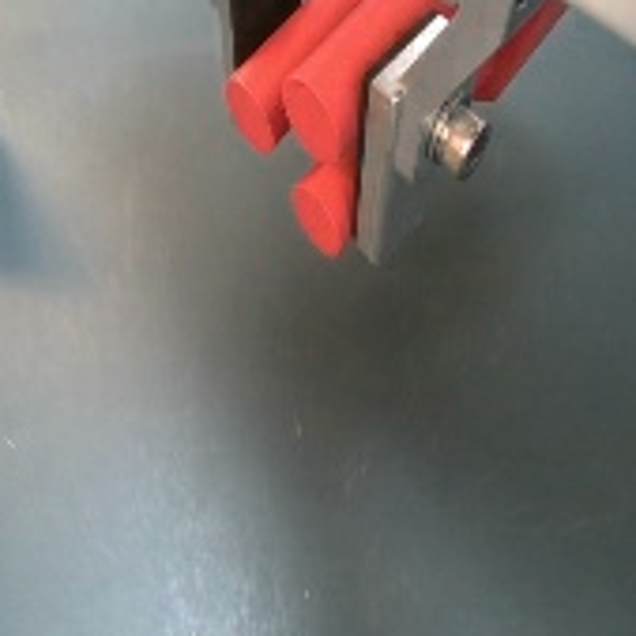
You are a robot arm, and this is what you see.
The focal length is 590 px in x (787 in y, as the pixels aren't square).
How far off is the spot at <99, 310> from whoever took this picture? around 17.4 cm
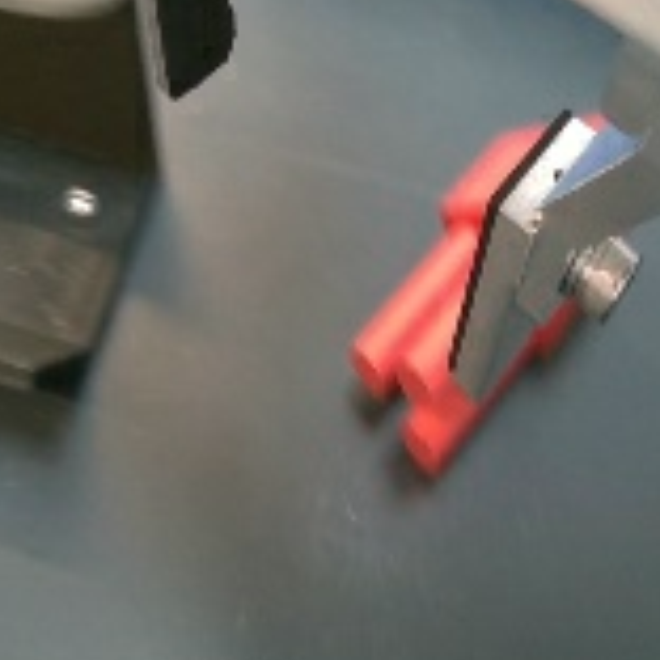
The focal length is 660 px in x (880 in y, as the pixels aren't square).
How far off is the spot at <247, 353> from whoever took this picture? around 24.9 cm
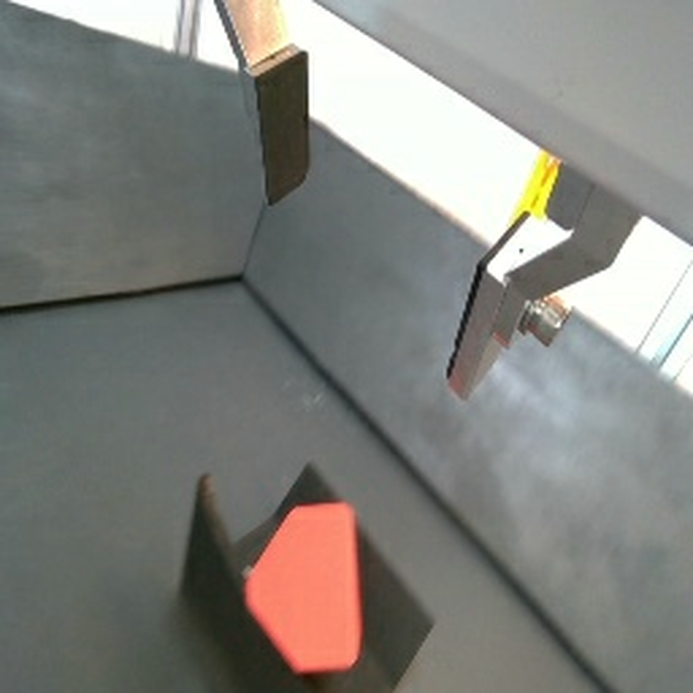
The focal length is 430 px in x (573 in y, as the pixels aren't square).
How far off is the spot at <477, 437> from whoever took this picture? around 40.2 cm
